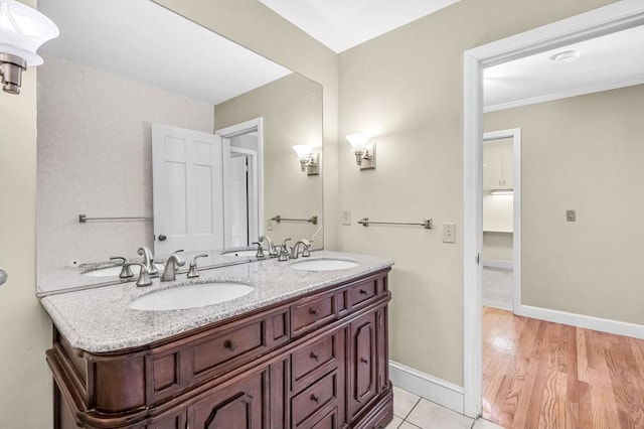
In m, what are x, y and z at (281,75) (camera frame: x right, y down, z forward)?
(-0.26, -0.89, 1.97)

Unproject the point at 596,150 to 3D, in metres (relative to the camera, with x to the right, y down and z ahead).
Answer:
(2.63, -0.61, 2.96)

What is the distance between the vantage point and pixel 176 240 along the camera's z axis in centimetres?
147

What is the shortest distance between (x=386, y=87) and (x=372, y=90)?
114 mm

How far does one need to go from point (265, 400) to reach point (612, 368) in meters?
2.65

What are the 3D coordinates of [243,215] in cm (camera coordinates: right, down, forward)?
(-46, 0, 179)

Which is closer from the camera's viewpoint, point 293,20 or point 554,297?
point 293,20

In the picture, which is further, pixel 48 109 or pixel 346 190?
pixel 346 190

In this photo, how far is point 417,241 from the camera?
199 centimetres

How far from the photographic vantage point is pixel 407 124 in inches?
79.8

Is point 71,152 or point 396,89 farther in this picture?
point 396,89

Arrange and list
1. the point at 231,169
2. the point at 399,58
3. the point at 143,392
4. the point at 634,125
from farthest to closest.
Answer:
the point at 634,125
the point at 399,58
the point at 231,169
the point at 143,392

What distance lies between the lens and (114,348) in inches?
28.2

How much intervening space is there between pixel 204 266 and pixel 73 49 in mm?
1031

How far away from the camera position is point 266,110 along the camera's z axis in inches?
75.3

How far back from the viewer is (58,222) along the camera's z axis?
3.73ft

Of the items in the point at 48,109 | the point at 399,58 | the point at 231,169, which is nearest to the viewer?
the point at 48,109

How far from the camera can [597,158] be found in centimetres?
296

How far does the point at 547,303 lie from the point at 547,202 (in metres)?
1.05

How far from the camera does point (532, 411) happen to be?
5.88ft

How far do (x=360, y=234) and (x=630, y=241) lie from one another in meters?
2.59

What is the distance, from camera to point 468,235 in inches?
69.7

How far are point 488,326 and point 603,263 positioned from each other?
1.23 metres
